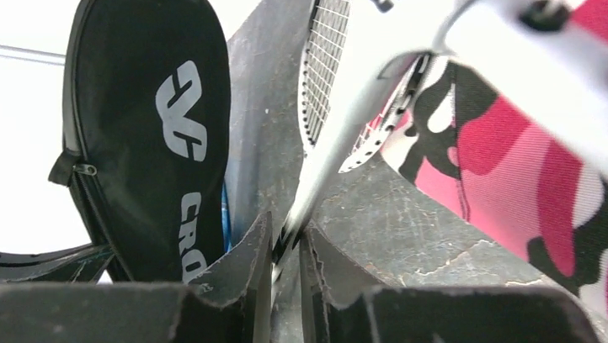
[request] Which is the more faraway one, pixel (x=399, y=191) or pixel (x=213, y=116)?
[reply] pixel (x=213, y=116)
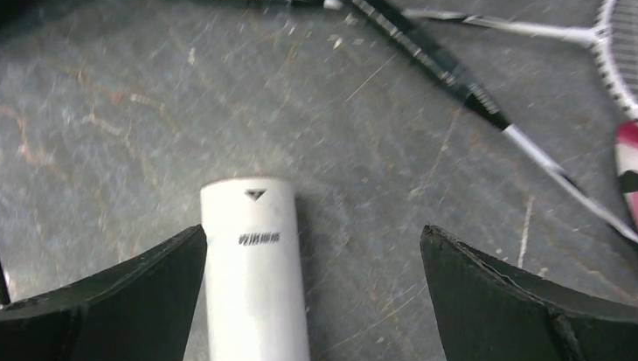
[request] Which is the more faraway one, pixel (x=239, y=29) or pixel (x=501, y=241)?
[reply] pixel (x=239, y=29)
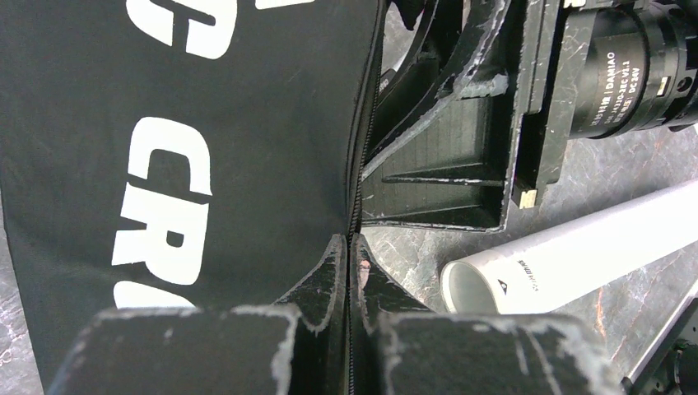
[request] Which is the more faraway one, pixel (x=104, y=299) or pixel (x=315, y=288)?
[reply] pixel (x=104, y=299)
